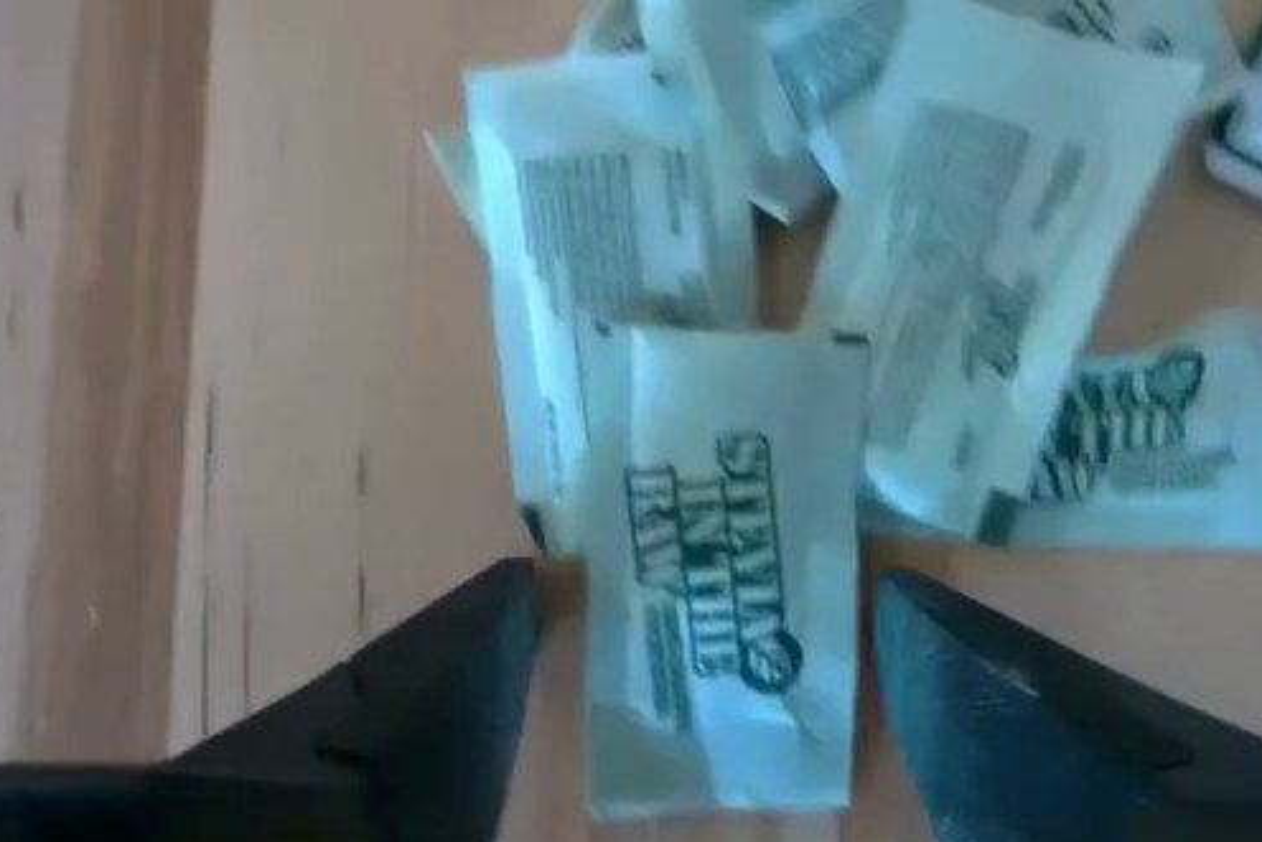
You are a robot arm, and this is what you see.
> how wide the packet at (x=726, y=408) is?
Roughly 3.3 cm.
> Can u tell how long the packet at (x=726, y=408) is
Roughly 5.9 cm.
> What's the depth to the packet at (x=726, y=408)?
Roughly 10.2 cm.
